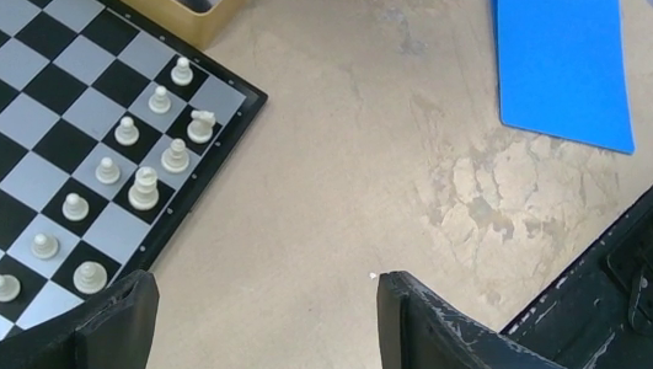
In camera coordinates, the surface at <475, 19> has a depth of 22 in.
The depth of the surface at <166, 292> is 14 in.
The surface at <262, 117> sits 17 in from the camera.
